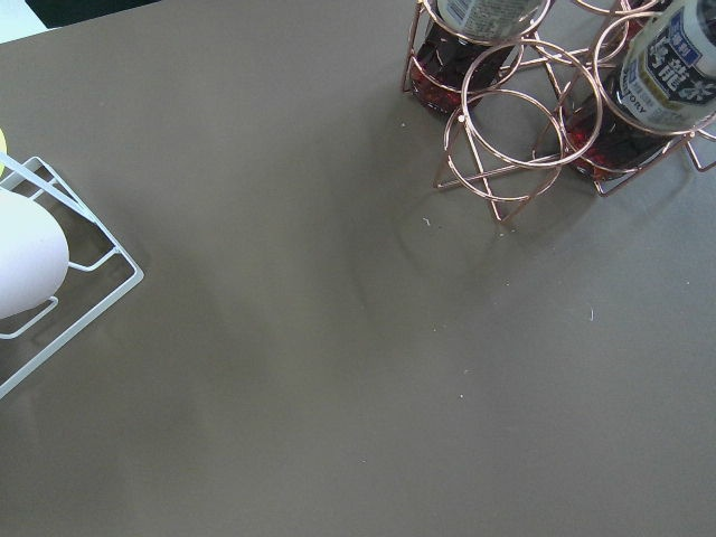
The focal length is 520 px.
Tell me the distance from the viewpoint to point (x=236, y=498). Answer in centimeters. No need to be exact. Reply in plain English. The z-distance from the camera to point (x=236, y=498) is 37 centimeters.
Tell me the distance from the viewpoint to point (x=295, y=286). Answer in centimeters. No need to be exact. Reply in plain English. The z-distance from the camera to point (x=295, y=286) is 40 centimeters.
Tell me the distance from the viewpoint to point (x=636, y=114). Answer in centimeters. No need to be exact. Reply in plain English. The z-distance from the camera to point (x=636, y=114) is 32 centimeters.
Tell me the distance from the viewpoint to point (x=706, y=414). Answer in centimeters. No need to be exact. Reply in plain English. The z-distance from the camera to point (x=706, y=414) is 39 centimeters.
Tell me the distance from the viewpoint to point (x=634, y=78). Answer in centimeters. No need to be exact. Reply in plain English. The z-distance from the camera to point (x=634, y=78) is 31 centimeters.
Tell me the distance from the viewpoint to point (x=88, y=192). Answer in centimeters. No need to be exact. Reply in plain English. The z-distance from the camera to point (x=88, y=192) is 41 centimeters.
